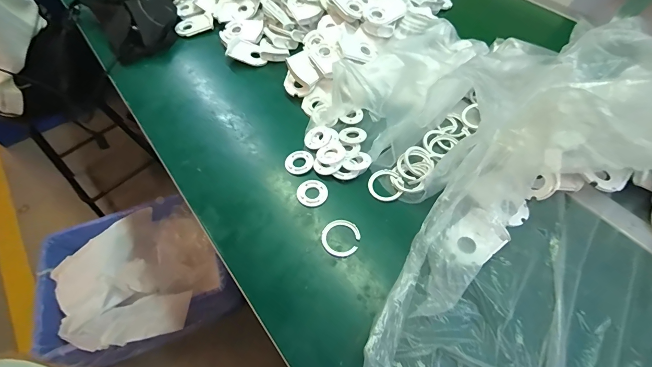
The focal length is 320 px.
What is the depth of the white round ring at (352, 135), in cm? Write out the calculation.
Edge pixels: (338, 135), (367, 135)
Physical size ≈ 4.6 cm
Size in pixels = 367 - 338 = 29 px
Distance from the camera = focal length * physical size / size in pixels = 320 * 4.6 / 29 = 50.8 cm
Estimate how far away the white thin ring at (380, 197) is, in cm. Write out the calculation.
Edge pixels: (369, 192), (402, 192)
Physical size ≈ 4.9 cm
Size in pixels = 402 - 369 = 33 px
Distance from the camera = focal length * physical size / size in pixels = 320 * 4.9 / 33 = 47.5 cm
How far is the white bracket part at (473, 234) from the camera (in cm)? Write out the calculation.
Edge pixels: (455, 260), (499, 222)
Physical size ≈ 7.4 cm
Size in pixels = sqrt((499 - 455)^2 + (260 - 222)^2) = 58 px
Distance from the camera = focal length * physical size / size in pixels = 320 * 7.4 / 58 = 40.8 cm
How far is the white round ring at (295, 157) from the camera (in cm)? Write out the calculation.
Edge pixels: (284, 162), (313, 162)
Physical size ≈ 4.6 cm
Size in pixels = 313 - 284 = 29 px
Distance from the camera = focal length * physical size / size in pixels = 320 * 4.6 / 29 = 50.8 cm
